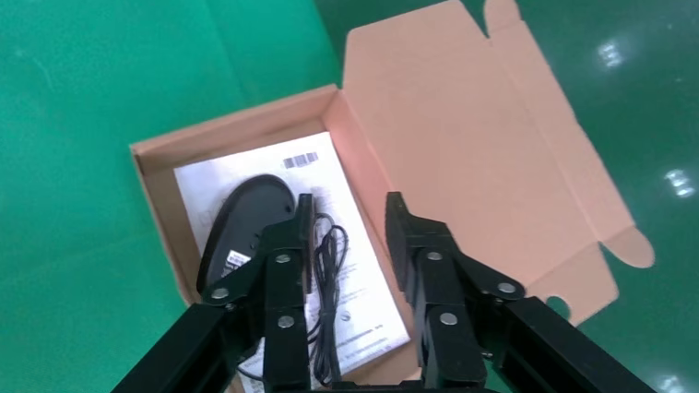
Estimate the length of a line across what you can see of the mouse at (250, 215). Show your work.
Actual size ≈ 9.6 cm
Edge pixels: (200, 265), (284, 183)
Apparent size = √((284 - 200)² + (265 - 183)²) = 117 px
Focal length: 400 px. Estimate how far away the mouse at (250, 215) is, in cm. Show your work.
Distance from the camera = focal length × actual size / apparent size = 400 × 9.6 / 117 = 32.8 cm
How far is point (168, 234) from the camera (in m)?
0.315
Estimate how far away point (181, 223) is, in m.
0.321
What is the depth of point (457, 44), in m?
0.375
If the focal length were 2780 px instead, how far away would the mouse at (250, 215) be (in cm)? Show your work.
Distance from the camera = focal length × actual size / apparent size = 2780 × 9.6 / 117 = 228.1 cm
